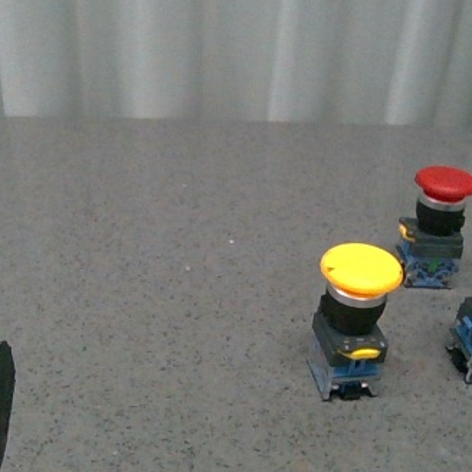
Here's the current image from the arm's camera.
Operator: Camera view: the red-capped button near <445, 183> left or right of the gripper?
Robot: The side of the gripper that the red-capped button near <445, 183> is on is the right.
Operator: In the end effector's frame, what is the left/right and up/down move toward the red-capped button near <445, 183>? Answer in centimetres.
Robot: In gripper coordinates, pointing the fingers straight at the red-capped button near <445, 183> calls for a shift of 15.0 centimeters to the right and 8.0 centimeters down.
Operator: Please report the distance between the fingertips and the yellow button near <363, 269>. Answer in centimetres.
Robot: Distance from the claw tips to the yellow button near <363, 269> is estimated at 18.4 centimeters.
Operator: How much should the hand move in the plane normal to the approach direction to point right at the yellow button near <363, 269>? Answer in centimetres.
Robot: Aligning the claw with the yellow button near <363, 269> in the gripper frame takes 7.4 centimeters to the right and 8.0 centimeters down.
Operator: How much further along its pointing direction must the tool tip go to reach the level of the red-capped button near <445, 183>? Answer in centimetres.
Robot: The along-axis distance from the fingertips to the red-capped button near <445, 183> works out to 24.4 centimeters.
